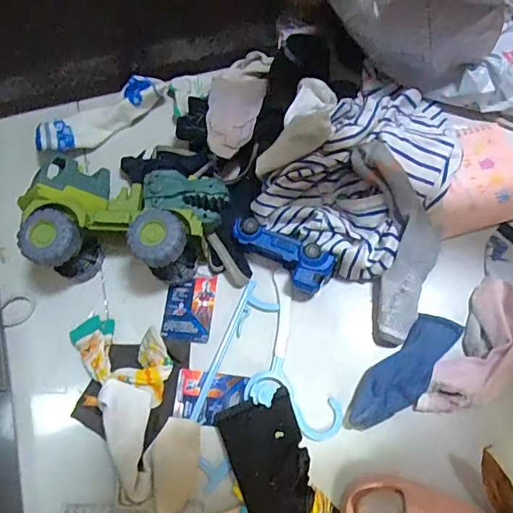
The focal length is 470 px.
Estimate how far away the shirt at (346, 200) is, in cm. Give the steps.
Endpoints: (416, 90), (301, 241)
Physical size: about 22.8 cm
Size in the image = sqrt((416 - 301)^2 + (241 - 90)^2) = 190 px
Depth = focal length * physical size / size in the image = 470 * 22.8 / 190 = 56.4 cm
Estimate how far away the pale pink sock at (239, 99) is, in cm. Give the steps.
Endpoints: (250, 52), (227, 159)
Physical size: about 14.1 cm
Size in the image = sqrt((250 - 227)^2 + (159 - 52)^2) = 109 px
Depth = focal length * physical size / size in the image = 470 * 14.1 / 109 = 60.8 cm
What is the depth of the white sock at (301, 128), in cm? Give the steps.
Endpoints: (316, 78), (260, 178)
Physical size: about 13.7 cm
Size in the image = sqrt((316 - 260)^2 + (178 - 78)^2) = 115 px
Depth = focal length * physical size / size in the image = 470 * 13.7 / 115 = 56.0 cm
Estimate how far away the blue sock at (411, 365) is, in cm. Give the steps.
Endpoints: (452, 320), (350, 429)
Physical size: about 16.1 cm
Size in the image = sqrt((452 - 350)^2 + (429 - 320)^2) = 149 px
Depth = focal length * physical size / size in the image = 470 * 16.1 / 149 = 50.8 cm
